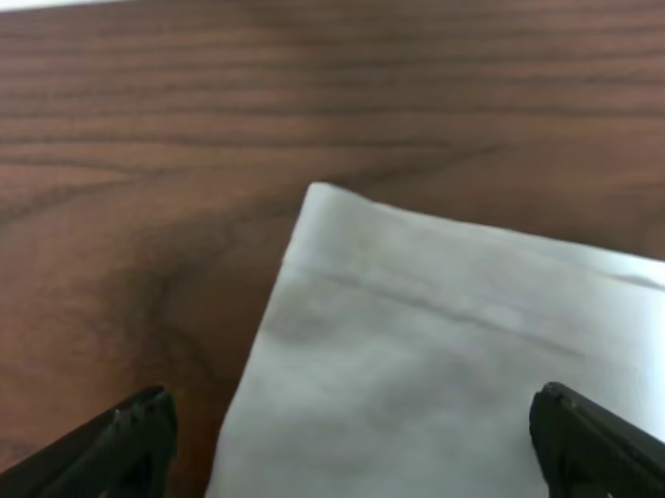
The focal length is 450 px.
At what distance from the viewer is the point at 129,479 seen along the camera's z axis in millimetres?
82

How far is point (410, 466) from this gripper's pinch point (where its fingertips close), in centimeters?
2.1

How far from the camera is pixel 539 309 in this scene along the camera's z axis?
0.352 ft

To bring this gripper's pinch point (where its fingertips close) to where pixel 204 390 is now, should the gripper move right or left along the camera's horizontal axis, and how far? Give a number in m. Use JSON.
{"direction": "left", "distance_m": 0.034}

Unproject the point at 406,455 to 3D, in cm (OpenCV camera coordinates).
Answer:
(1.7, 4.7, 10.0)

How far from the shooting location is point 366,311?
0.111 metres

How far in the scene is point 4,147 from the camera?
13.3 cm

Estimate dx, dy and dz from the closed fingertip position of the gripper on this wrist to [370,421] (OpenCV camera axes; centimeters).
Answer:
(0.5, 0.6, 0.8)

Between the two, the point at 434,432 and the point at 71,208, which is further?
the point at 71,208

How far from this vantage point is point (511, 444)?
99mm

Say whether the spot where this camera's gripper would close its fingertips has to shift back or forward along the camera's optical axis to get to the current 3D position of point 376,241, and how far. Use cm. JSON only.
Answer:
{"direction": "forward", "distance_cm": 2.1}

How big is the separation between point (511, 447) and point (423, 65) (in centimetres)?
10.5

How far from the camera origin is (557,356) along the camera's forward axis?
0.104 metres

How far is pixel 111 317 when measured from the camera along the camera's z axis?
115mm

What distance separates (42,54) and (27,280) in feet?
0.240

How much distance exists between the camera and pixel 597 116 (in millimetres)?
122

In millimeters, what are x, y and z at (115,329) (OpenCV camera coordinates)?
(-54, 20, 114)

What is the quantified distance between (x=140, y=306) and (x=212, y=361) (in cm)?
2.4

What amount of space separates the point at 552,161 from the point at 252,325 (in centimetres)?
9.0

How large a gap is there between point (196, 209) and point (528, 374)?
9.4 cm

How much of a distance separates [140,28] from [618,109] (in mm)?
146

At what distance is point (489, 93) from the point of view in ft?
0.415

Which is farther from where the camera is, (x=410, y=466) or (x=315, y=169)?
(x=315, y=169)

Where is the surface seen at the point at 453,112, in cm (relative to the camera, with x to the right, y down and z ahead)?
(3.4, -3.9, 12.6)
